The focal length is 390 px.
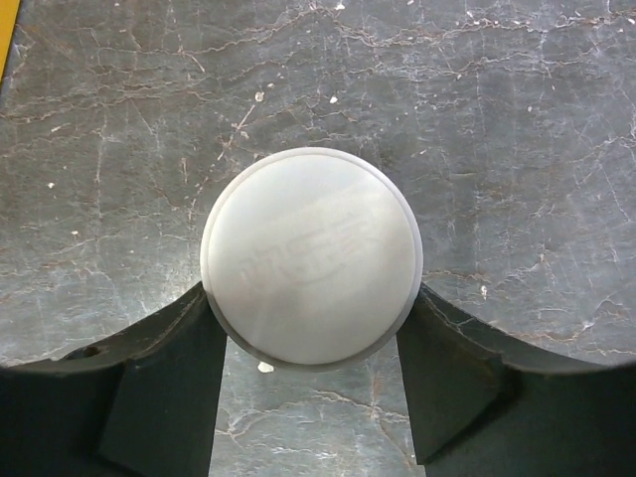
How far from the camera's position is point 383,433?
9.9 centimetres

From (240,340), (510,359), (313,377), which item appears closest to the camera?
(510,359)

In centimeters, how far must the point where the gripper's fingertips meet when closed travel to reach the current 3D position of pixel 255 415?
8.0

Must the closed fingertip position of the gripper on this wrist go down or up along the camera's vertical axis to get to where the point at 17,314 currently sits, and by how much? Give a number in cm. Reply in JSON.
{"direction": "down", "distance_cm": 1.9}

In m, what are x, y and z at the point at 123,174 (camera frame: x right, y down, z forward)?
(-0.094, -0.032, 0.186)

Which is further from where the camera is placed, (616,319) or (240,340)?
(616,319)

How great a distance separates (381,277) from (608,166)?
0.504 ft

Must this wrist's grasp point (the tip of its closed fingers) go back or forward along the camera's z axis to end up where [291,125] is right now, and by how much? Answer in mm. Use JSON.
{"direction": "forward", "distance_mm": 38}

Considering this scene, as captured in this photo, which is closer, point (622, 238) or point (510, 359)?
point (510, 359)

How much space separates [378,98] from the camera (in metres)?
0.188

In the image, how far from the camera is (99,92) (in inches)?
7.36

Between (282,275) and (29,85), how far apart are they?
0.174 metres

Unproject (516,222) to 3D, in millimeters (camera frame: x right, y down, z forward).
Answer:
(96, -9, 187)

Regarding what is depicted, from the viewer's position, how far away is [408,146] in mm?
187

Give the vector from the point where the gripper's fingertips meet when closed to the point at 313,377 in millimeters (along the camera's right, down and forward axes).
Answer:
(0, 49, 35)

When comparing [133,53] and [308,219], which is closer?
[308,219]

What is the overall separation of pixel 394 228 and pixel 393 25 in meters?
0.128

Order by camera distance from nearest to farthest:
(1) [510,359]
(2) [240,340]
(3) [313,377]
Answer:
(1) [510,359] < (2) [240,340] < (3) [313,377]

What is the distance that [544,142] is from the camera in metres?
0.188

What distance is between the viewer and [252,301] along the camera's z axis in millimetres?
114

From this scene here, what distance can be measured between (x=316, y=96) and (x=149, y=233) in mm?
104

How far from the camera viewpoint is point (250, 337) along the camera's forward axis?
0.105 m

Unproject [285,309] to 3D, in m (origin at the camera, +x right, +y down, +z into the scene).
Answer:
(-0.009, 0.020, 0.109)

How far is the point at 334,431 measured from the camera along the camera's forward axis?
0.185 metres

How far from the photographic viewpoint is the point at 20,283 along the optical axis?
0.607 ft

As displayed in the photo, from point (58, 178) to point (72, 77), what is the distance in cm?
5.0
